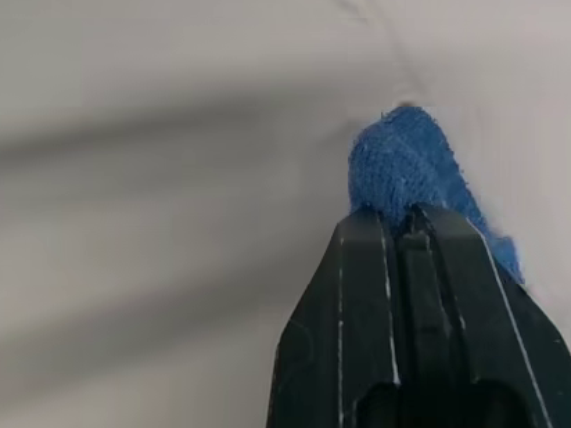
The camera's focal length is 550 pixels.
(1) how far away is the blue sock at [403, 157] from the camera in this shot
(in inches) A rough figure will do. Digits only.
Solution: 4
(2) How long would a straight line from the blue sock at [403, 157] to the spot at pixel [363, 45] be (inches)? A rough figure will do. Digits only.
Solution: 4
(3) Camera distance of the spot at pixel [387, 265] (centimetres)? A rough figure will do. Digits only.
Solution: 7
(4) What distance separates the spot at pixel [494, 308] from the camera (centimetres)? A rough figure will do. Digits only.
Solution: 6
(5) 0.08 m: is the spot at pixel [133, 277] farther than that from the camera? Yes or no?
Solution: yes
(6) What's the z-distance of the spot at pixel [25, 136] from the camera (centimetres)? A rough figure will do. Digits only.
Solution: 13
